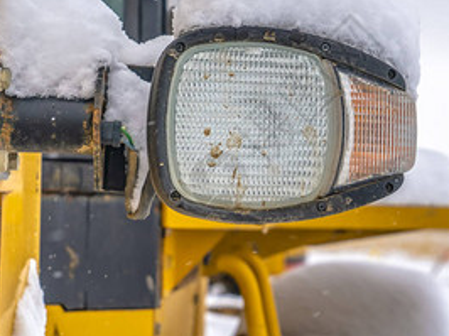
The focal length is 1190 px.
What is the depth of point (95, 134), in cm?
131.0
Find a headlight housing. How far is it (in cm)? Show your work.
Location: (275, 125)
Edge pixels: (151, 122), (414, 132)
Span in the image = √((414 - 151)² + (132 - 122)²) = 263 px
True span ≈ 27.7 cm
Depth = focal length × true span / span in the image = 1190 × 27.7 / 263 = 125.3 cm
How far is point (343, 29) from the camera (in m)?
1.277
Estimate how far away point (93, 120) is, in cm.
131.5
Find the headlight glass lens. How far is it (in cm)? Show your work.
Location: (252, 125)
Edge pixels: (167, 117), (340, 135)
Span in the image = √((340 - 167)² + (135 - 117)²) = 174 px
True span ≈ 18.2 cm
Depth = focal length × true span / span in the image = 1190 × 18.2 / 174 = 124.5 cm
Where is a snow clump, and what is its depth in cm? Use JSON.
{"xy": [68, 43], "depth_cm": 135.3}
